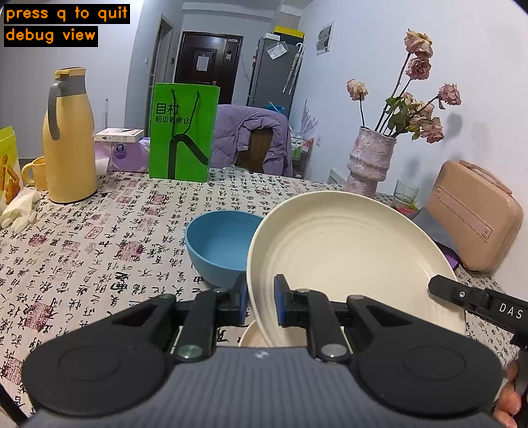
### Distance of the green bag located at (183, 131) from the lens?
Approx. 615 mm.

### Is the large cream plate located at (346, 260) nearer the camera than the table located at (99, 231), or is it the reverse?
The large cream plate.

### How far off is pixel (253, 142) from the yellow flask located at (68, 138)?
Approx. 1035 mm.

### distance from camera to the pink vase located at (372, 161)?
Approx. 685 mm.

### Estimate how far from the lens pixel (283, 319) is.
Approx. 99 mm.

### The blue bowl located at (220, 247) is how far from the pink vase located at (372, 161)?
Approx. 538 mm.

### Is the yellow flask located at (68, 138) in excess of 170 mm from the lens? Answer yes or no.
Yes.

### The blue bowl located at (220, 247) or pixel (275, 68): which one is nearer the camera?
The blue bowl located at (220, 247).

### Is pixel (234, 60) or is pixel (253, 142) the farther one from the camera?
Pixel (234, 60).

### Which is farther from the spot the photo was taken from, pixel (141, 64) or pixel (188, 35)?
Pixel (188, 35).

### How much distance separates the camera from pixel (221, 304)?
Approx. 98 mm.

